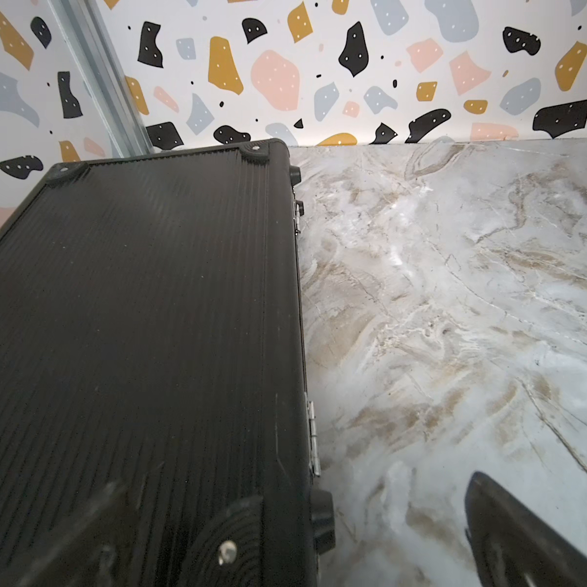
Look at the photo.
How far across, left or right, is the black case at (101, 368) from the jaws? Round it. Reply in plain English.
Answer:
That's 9 centimetres left.
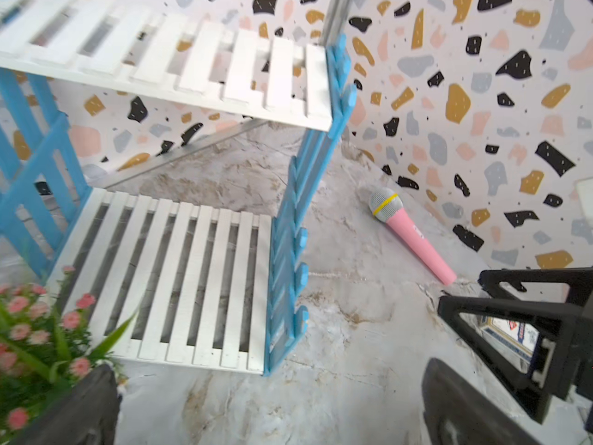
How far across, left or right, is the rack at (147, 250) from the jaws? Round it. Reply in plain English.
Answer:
That's 17 centimetres left.
